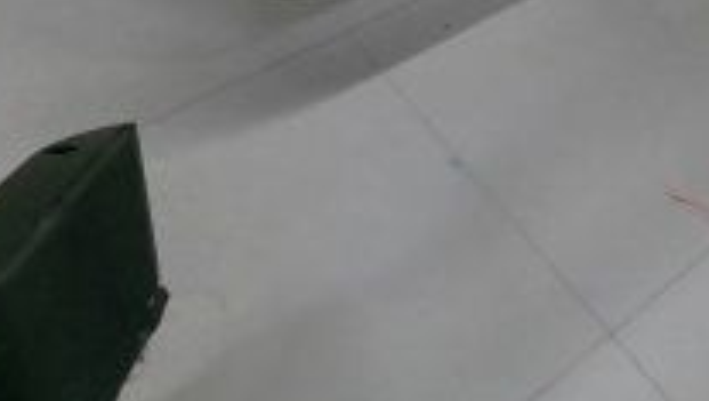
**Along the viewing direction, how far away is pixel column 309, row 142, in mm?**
164 mm.

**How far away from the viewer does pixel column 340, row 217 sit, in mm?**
156 mm.

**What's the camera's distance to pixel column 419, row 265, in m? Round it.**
0.15 m.

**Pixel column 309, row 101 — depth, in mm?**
169 mm.

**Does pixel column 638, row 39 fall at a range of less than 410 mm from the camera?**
Yes.

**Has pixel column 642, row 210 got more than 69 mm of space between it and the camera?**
Yes.

